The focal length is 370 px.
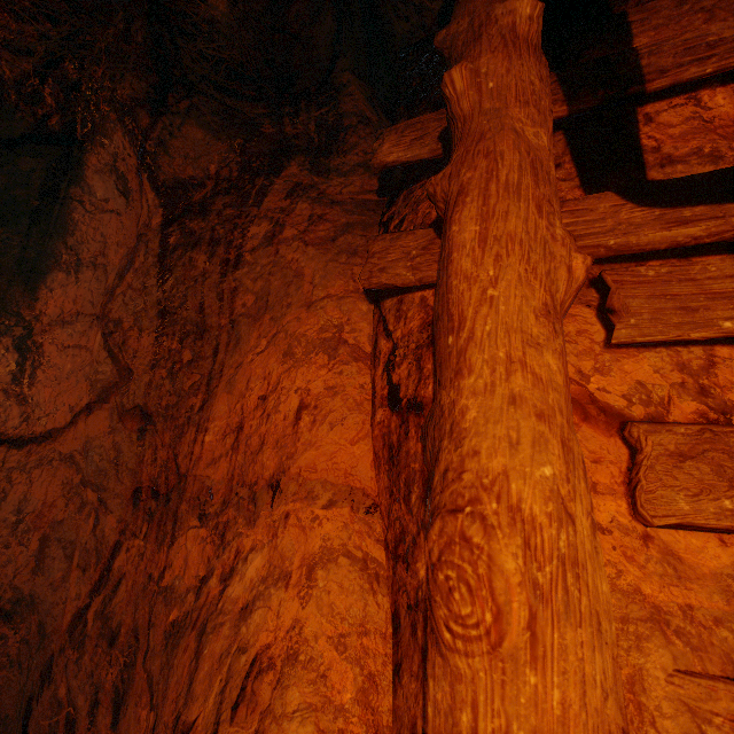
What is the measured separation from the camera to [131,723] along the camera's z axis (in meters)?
1.51

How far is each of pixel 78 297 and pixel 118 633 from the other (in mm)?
2494

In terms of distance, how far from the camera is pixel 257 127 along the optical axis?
2.72 metres

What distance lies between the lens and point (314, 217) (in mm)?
2230

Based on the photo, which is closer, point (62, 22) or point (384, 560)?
point (384, 560)

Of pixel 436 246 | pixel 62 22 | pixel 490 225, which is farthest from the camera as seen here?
pixel 62 22

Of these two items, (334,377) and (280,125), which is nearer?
(334,377)

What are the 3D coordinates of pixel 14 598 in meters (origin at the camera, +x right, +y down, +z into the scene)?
(-2.33, 1.53, 2.43)

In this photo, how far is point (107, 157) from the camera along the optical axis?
115 inches

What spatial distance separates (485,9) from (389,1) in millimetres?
1777

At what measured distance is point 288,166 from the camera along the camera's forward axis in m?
2.61

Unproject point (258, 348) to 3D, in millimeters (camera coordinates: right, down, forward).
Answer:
(-572, -100, 1938)

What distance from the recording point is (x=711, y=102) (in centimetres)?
140

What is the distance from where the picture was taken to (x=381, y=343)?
62.8 inches

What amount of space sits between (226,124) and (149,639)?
320 centimetres

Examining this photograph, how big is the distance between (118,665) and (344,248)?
235 cm

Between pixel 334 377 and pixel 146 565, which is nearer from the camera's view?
pixel 334 377

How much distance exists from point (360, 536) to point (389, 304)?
961 mm

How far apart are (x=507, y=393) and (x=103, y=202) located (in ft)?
11.9

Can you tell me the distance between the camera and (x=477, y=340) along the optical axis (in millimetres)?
847

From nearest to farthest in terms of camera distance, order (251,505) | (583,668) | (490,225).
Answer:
(583,668) < (490,225) < (251,505)

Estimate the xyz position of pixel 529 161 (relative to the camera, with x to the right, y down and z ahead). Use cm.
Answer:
(45, -57, 102)

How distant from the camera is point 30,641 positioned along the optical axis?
2.28 meters
